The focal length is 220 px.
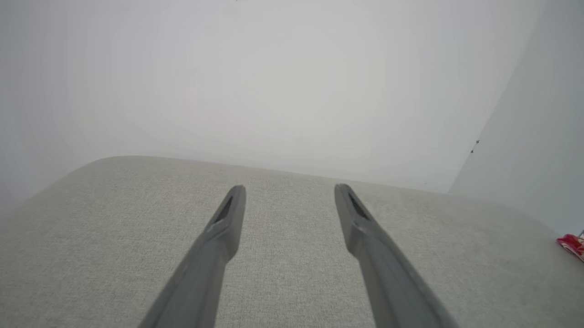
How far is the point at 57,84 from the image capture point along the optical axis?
52.6 centimetres

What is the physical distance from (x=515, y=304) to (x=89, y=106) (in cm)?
90.5

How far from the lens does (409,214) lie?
0.41 m

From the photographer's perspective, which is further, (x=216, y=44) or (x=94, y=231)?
(x=216, y=44)

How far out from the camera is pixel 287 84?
591mm

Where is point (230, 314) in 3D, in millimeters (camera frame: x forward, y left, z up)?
(211, 57, -149)

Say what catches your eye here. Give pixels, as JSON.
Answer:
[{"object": "garment", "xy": [572, 244]}]

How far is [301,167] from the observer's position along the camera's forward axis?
2.293 ft

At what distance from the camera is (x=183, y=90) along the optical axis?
1.866 feet

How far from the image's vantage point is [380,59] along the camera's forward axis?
59.1cm

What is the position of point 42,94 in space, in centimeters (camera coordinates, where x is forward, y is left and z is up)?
(52.9, 61.6, 15.6)

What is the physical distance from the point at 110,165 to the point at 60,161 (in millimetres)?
334

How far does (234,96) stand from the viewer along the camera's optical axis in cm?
59.0

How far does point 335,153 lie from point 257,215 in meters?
0.41

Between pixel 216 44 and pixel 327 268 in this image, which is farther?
pixel 216 44

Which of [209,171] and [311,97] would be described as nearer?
[209,171]

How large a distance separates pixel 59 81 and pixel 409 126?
941mm

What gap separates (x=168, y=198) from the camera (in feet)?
1.15
